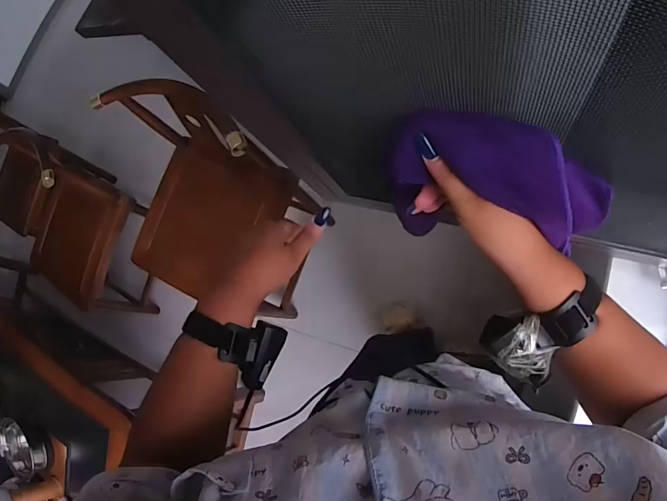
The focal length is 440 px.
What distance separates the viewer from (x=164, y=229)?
120.9 centimetres

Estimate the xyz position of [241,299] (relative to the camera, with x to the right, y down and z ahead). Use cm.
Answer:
(-8.8, 4.7, 40.9)

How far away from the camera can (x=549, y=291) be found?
0.960ft

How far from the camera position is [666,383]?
0.264 m

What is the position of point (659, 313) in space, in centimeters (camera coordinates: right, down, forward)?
(47.9, 10.3, 51.3)

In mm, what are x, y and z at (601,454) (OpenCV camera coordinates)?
(136, 112, 180)

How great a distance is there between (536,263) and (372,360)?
2.067ft

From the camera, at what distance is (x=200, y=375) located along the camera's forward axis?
0.364 meters

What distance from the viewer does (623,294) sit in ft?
1.756

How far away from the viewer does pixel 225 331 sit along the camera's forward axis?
38.4 cm

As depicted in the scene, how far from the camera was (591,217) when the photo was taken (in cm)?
30.2

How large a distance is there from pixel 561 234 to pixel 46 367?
119.0cm

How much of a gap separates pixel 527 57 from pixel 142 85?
0.867 metres

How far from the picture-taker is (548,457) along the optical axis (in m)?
0.204

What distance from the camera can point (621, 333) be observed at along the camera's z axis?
0.285m
